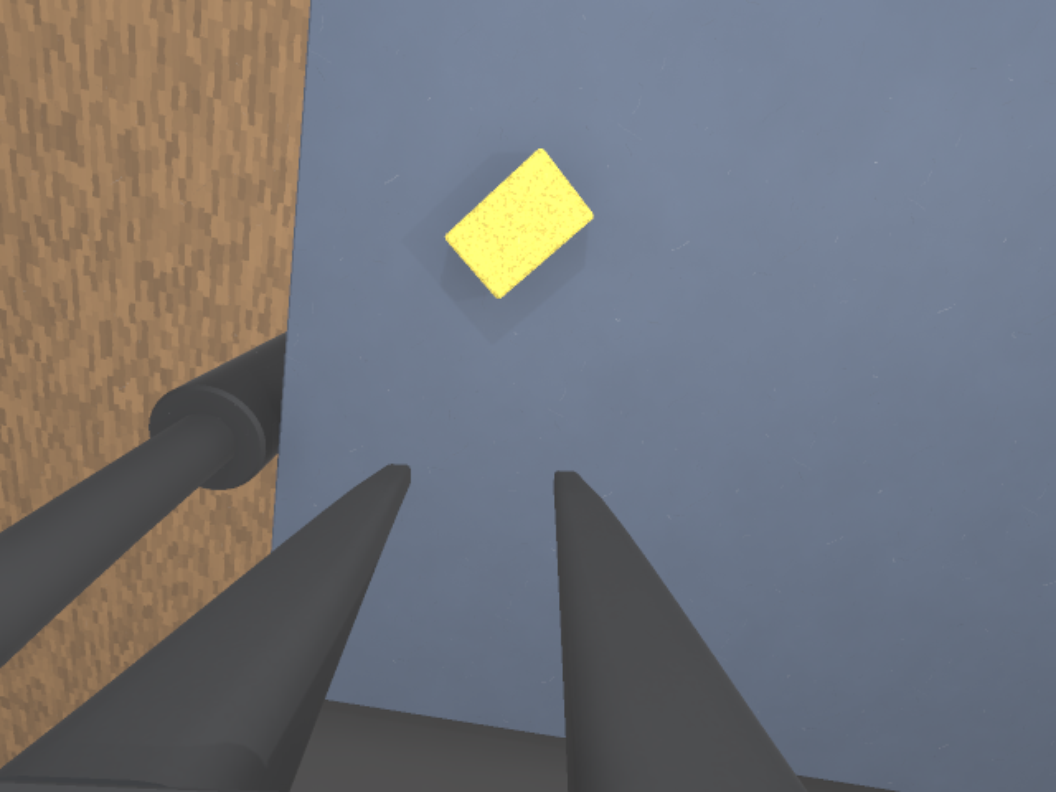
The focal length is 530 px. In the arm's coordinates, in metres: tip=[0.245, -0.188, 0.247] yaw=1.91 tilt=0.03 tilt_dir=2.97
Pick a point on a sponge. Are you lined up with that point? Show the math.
Sponge: at (520, 225)
Where the gripper would land: (513, 291)
Error right in the image ≈ 0.004 m
Error up in the image ≈ 0.048 m
Image right, in the arm's axes = (cos(yaw), sin(yaw)) = (cos(1.91), sin(1.91)) = (-0.333, 0.943)
Image up, in the arm's axes = (-sin(yaw), cos(yaw)) = (-0.943, -0.333)
Move = error right × image right + error up × image up = 0.004 × (-0.333, 0.943) + 0.048 × (-0.943, -0.333) = (-0.047, -0.012) m
Target = tip + move = (0.245, -0.188) + (-0.047, -0.012) = (0.198, -0.200) m
Length of the move = √((-0.047)² + (-0.012)²) = 0.049 m
Lined up (within 0.02 m)? 0.049 ≥ 0.02, so no
